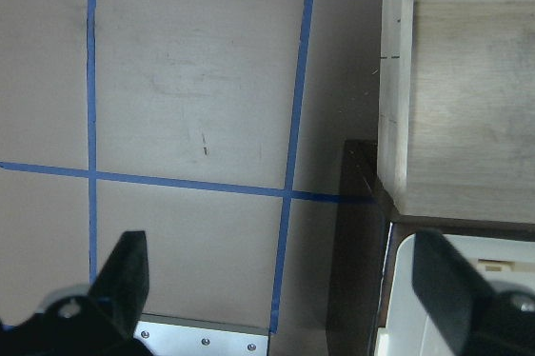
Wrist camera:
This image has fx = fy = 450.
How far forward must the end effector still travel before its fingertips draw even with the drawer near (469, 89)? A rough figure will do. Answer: About 0.22m, forward only.
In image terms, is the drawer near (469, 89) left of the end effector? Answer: no
